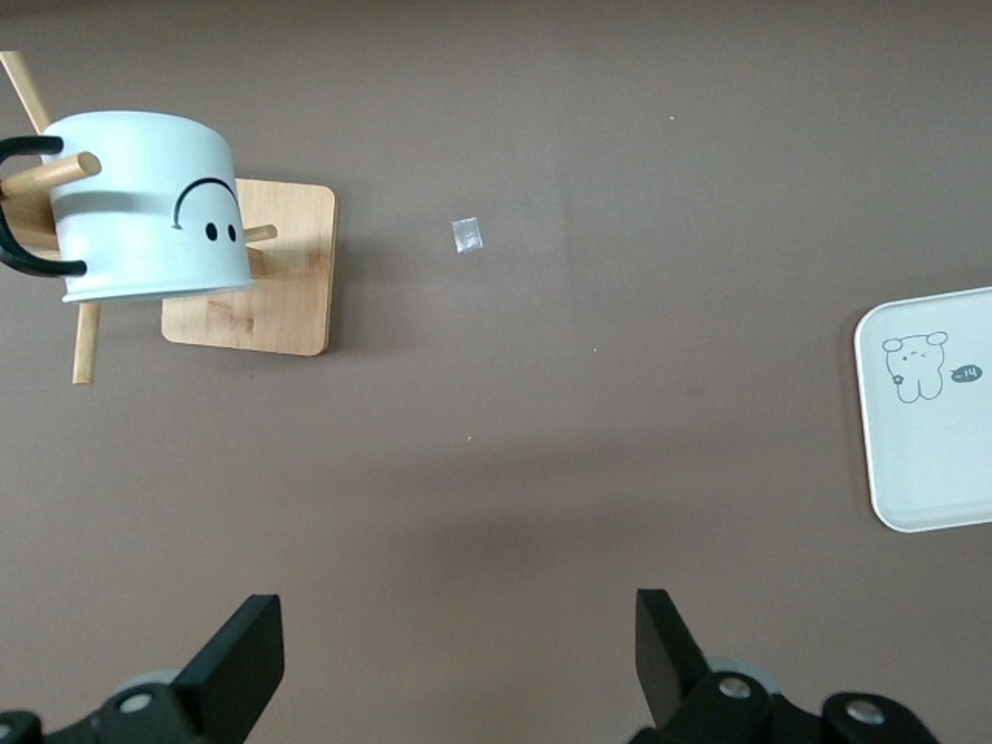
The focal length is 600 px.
Looking down the gripper's axis, how far ahead of the tips is the small scrap at 468,233? 41.1 cm
To center the gripper's aim on the small scrap at 468,233, which vertical direction in the camera picture? Up
